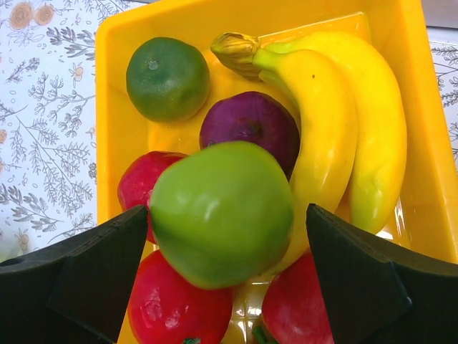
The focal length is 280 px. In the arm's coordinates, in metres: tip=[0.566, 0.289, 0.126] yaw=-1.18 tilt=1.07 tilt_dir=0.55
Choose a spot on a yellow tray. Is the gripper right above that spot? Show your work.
Yellow tray: pixel (424, 223)
Where the gripper would land: (226, 211)
Gap right in the picture ≈ 0.114 m
Gap up in the picture ≈ -0.006 m
Picture right, in the arm's axes = (cos(yaw), sin(yaw)) = (cos(-1.18), sin(-1.18)) = (0.381, -0.925)
Picture up, in the arm's axes = (-sin(yaw), cos(yaw)) = (0.925, 0.381)
Move = gap right × picture right + gap up × picture up = 0.114 × (0.381, -0.925) + (-0.006) × (0.925, 0.381) = (0.038, -0.108) m
New position = tip + move = (0.566, 0.289) + (0.038, -0.108) = (0.604, 0.181) m
Length of the move = √(0.038² + (-0.108)²) = 0.114 m
Lined up (within 0.02 m)? 0.114 ≥ 0.02, so no
